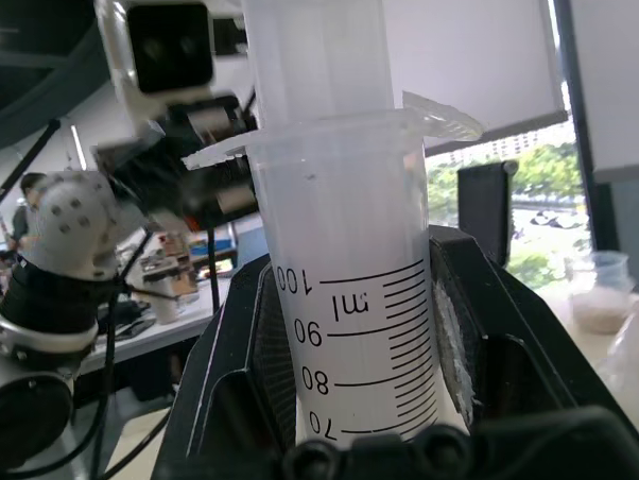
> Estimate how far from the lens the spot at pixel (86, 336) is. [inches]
10.7 in
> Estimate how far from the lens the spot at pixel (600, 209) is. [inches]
34.9 in
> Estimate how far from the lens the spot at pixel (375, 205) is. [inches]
2.9 in
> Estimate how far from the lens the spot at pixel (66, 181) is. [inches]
9.6 in
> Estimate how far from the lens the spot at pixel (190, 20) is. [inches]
7.0 in
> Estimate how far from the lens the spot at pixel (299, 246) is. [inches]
3.0 in
